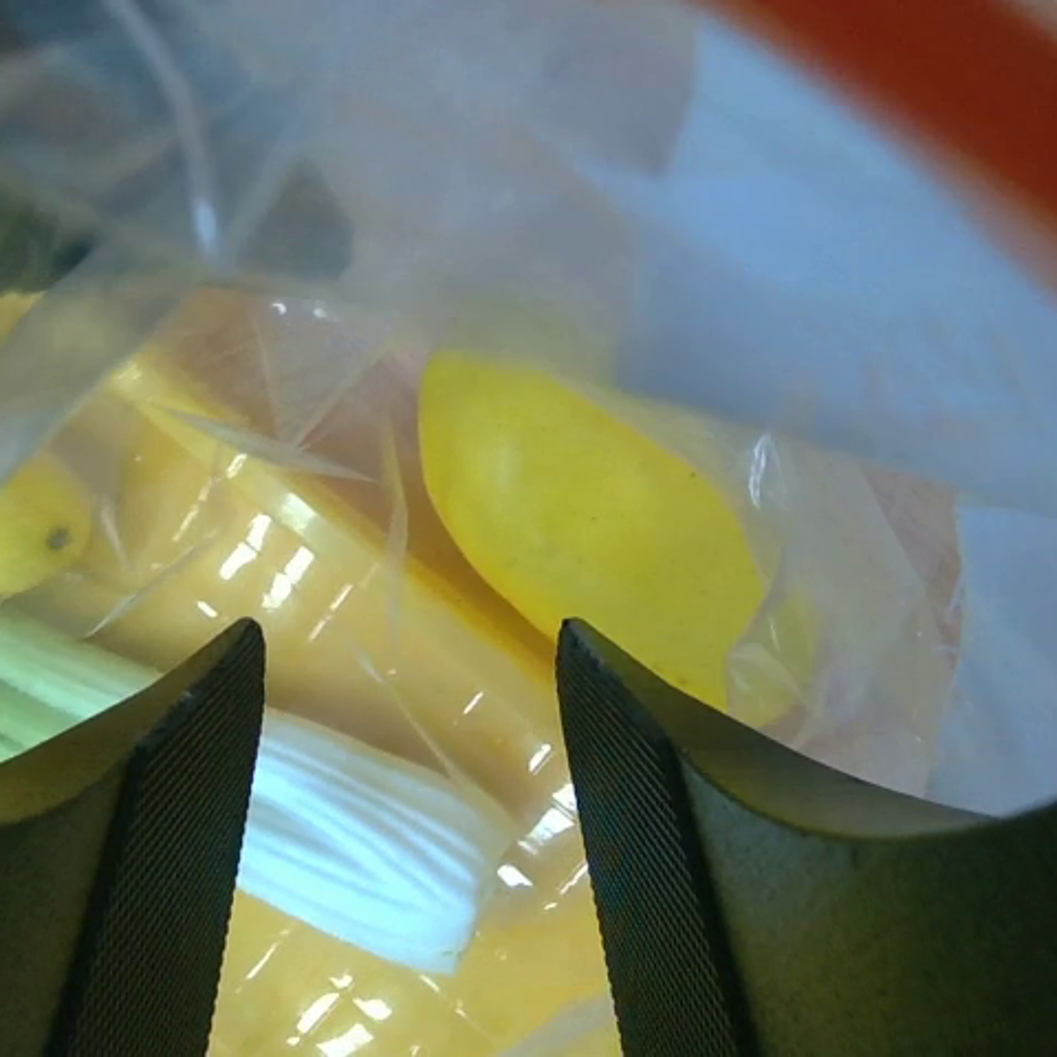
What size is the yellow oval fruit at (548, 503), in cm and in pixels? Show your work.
Actual span ≈ 10.6 cm
Endpoints: (421, 420), (743, 631)
Span in pixels = √((743 - 421)² + (631 - 420)²) = 385 px
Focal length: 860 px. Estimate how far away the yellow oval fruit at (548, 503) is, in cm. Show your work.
Depth = focal length × actual span / span in pixels = 860 × 10.6 / 385 = 23.7 cm
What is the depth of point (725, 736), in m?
0.09
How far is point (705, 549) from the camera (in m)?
0.23
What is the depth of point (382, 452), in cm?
26.2
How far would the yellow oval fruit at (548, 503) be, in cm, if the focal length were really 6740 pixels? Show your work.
Depth = focal length × actual span / span in pixels = 6740 × 10.6 / 385 = 185.6 cm
